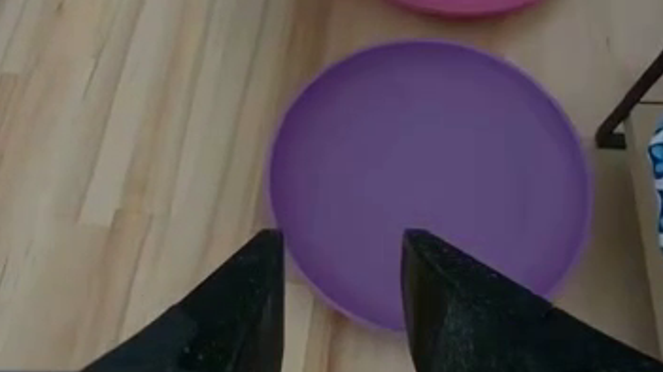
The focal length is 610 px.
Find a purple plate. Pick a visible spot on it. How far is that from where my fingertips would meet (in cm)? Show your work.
Where the fingertips would meet: at (353, 264), depth ≈ 11.0 cm
Purple plate: at (429, 144), depth ≈ 40.5 cm
Forward = object depth − fingertip depth = 40.5 − 11.0 = 29.5 cm
Right of the fingertips ≈ 7.7 cm
Down from the fingertips ≈ -2.8 cm
Straight-line distance = √(forward² + right² + down²) = √(29.5² + 7.7² + (-2.8)²) = 30.6 cm
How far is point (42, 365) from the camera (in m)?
0.367
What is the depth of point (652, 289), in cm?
33.3
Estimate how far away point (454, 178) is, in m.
0.395
